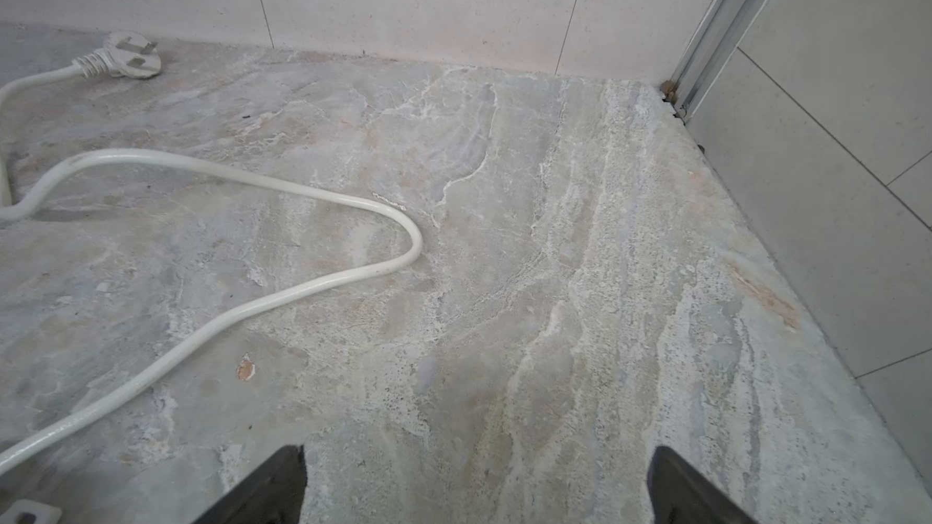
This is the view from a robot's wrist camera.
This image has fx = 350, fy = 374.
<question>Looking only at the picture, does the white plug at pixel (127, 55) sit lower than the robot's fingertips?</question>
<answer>No.</answer>
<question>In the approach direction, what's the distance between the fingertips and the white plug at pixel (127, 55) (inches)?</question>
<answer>11.1in.</answer>
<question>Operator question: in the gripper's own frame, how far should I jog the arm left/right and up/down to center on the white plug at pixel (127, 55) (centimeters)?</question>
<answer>30.0cm left / 10.1cm up.</answer>
